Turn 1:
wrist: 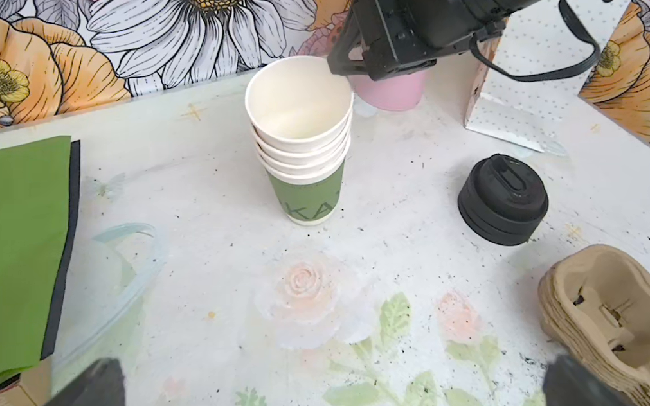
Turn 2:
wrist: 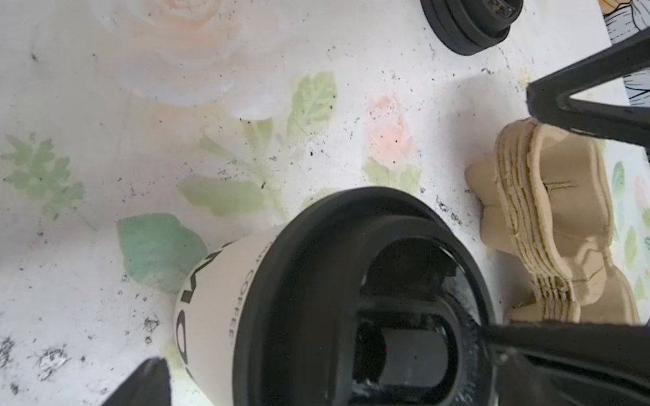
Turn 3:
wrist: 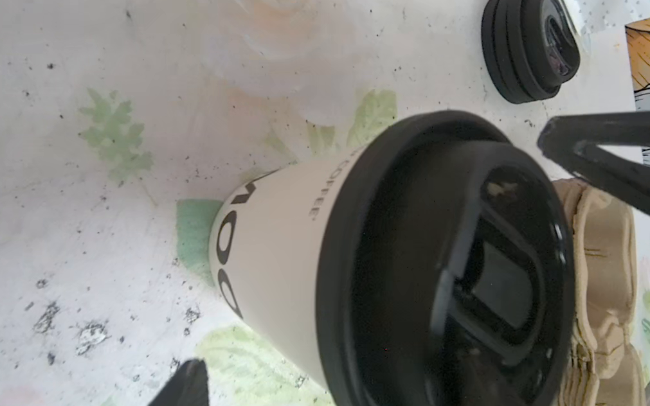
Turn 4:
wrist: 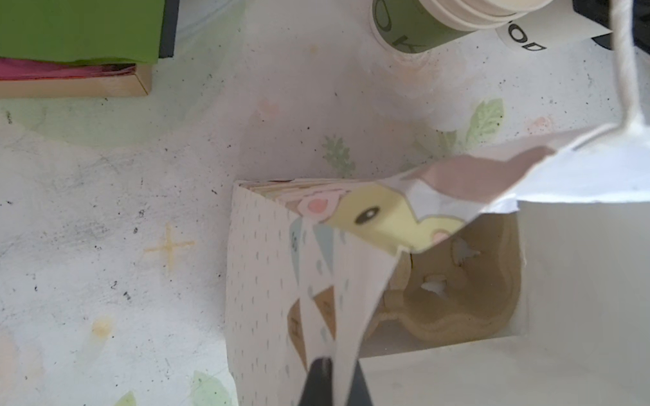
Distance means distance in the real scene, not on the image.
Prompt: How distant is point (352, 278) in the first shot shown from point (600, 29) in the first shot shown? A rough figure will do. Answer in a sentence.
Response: Point (352, 278) in the first shot shown lies at a distance from point (600, 29) in the first shot shown of about 381 millimeters.

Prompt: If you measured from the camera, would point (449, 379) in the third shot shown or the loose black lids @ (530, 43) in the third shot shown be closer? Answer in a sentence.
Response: Of point (449, 379) in the third shot shown and the loose black lids @ (530, 43) in the third shot shown, the camera is closer to point (449, 379) in the third shot shown.

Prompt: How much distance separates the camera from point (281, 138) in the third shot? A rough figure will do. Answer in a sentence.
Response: The camera's distance to point (281, 138) in the third shot comes out to 216 millimeters.

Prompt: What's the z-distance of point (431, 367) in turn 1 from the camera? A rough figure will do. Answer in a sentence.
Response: Along the camera's viewing axis, point (431, 367) in turn 1 is 400 millimeters out.

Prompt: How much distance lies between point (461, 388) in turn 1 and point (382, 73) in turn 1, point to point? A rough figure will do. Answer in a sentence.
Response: The distance separating point (461, 388) in turn 1 and point (382, 73) in turn 1 is roughly 267 millimeters.

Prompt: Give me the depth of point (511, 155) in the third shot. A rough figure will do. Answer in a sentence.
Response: From where the picture was taken, point (511, 155) in the third shot is about 106 millimeters away.

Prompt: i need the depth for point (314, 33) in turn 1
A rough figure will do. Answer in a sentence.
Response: The scene depth at point (314, 33) in turn 1 is 684 millimeters.

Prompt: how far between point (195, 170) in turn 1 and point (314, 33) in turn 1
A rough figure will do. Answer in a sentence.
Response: The 3D distance between point (195, 170) in turn 1 and point (314, 33) in turn 1 comes to 316 millimeters.

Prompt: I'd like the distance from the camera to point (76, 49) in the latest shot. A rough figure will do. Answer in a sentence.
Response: The distance between the lens and point (76, 49) in the latest shot is 247 millimeters.

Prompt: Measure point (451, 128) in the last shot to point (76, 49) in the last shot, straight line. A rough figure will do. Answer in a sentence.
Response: The real-world distance between point (451, 128) in the last shot and point (76, 49) in the last shot is approximately 286 millimeters.

